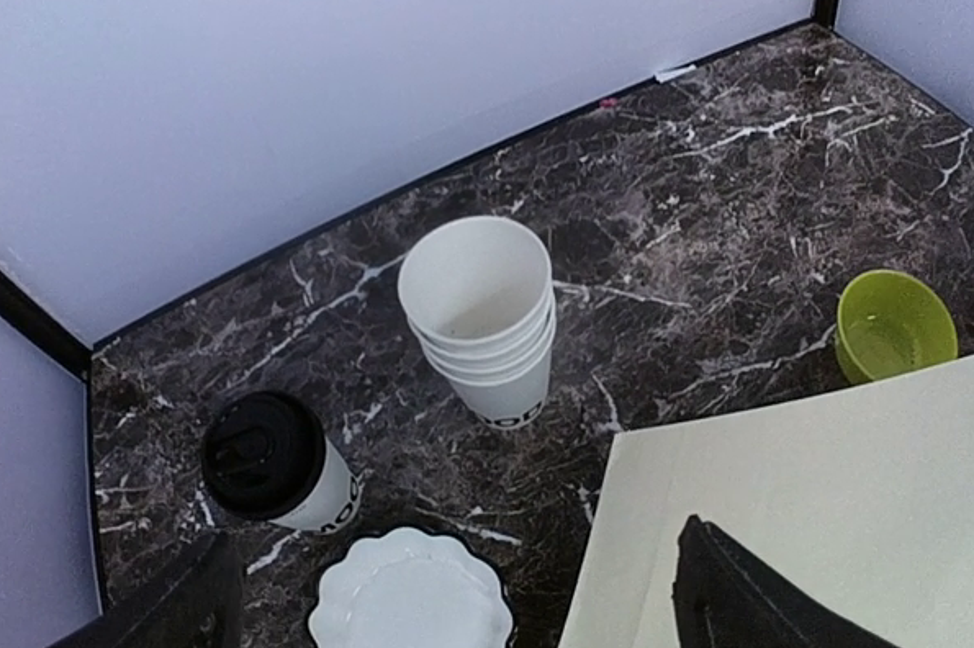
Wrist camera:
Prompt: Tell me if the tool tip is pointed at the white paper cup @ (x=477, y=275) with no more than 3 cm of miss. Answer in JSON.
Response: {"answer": false}

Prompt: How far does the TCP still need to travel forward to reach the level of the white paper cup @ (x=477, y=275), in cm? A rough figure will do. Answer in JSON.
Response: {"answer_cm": 25}

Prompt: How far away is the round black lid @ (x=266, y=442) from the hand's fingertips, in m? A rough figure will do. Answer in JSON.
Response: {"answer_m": 0.26}

